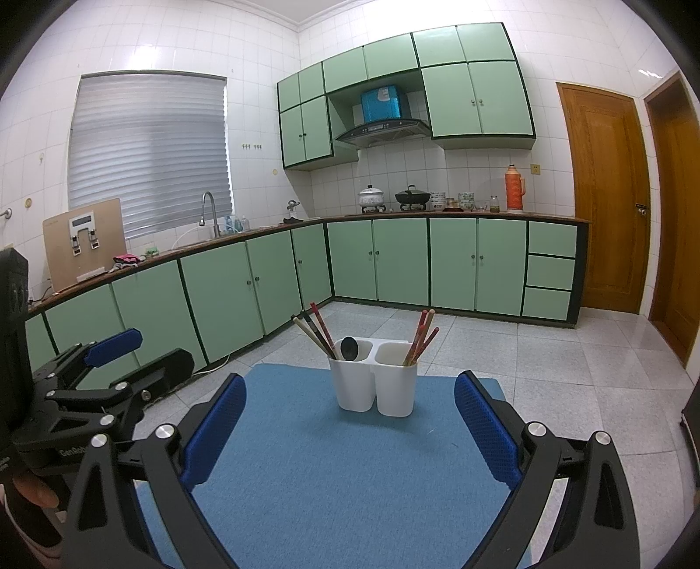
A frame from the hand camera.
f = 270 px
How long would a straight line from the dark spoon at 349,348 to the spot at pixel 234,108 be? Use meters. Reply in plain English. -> Between the dark spoon at 349,348 and the spot at pixel 234,108, the distance is 2.54 m.
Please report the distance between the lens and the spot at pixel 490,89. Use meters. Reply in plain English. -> Judging by eye, the spot at pixel 490,89 is 1.28 m from the camera.
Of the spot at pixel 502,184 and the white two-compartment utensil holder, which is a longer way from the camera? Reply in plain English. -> As for the spot at pixel 502,184 and the white two-compartment utensil holder, the farther away is the spot at pixel 502,184.
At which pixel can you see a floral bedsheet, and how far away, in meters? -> I can't spot any floral bedsheet.
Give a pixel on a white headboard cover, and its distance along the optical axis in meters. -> I'd need a view that shows the white headboard cover, and this one doesn't.
